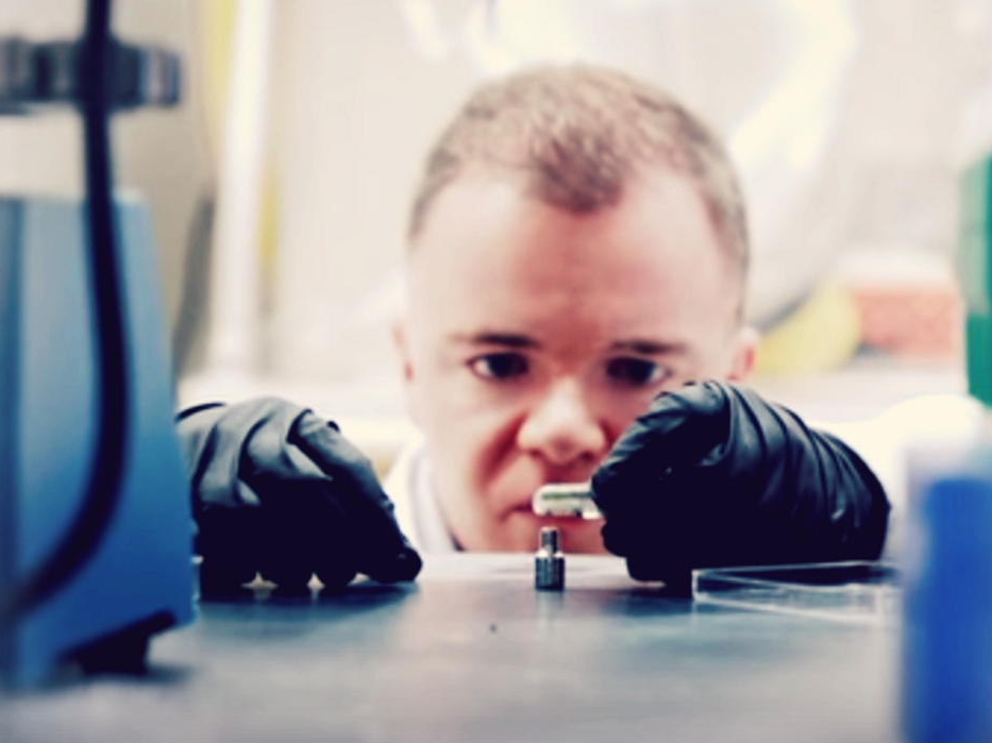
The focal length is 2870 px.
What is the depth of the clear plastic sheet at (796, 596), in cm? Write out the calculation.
Endpoints: (691, 592), (902, 592)
Real span: about 6.2 cm
Span in the image = 902 - 691 = 211 px
Distance = focal length * real span / span in the image = 2870 * 6.2 / 211 = 84.3 cm
